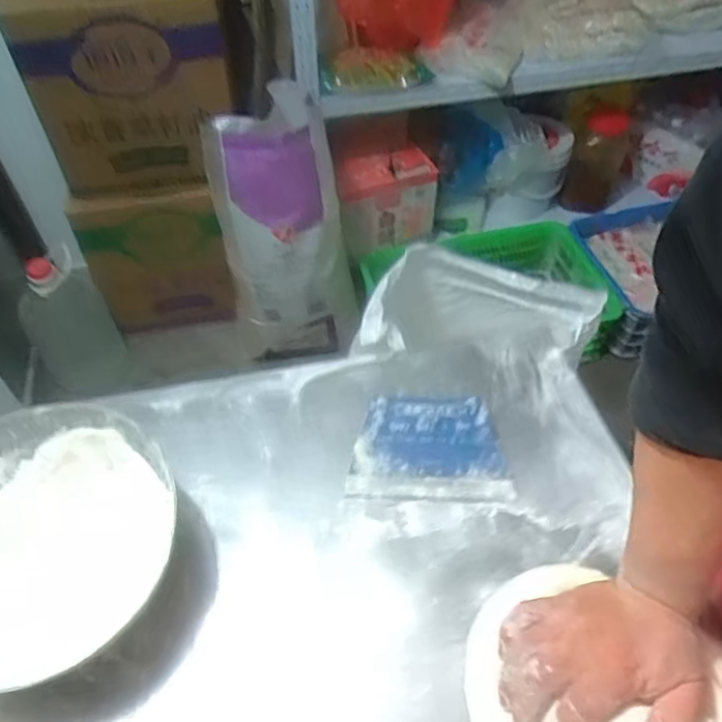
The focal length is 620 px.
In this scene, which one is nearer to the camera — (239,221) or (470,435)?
(470,435)

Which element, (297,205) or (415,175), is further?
(415,175)

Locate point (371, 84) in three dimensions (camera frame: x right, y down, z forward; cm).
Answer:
(2.2, -64.2, 149.0)

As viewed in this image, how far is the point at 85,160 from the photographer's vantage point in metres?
1.387

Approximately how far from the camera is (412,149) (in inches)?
66.63

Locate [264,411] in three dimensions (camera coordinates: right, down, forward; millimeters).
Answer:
(-109, 58, 697)

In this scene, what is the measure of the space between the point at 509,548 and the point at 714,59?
64.89 inches

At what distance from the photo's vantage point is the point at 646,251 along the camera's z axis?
1749 mm

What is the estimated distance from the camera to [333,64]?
1.389m

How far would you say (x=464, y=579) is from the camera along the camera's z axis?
566 mm

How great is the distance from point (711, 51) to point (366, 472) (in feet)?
5.398

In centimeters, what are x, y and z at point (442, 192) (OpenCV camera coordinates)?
(22.9, -47.4, 180.1)

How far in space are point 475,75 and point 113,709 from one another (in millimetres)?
1454

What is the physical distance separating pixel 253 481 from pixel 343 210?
105.1 centimetres

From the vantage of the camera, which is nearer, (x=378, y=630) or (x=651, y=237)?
(x=378, y=630)

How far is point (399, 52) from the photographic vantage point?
1551 millimetres

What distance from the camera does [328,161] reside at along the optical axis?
140.8cm

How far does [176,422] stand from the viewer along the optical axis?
2.221ft

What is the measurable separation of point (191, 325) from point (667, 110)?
1.509 m

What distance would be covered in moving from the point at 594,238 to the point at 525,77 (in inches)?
20.36

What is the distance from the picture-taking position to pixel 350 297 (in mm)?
1671

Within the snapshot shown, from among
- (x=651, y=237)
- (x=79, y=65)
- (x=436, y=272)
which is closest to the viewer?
(x=436, y=272)

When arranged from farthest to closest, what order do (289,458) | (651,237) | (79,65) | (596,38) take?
(651,237)
(596,38)
(79,65)
(289,458)
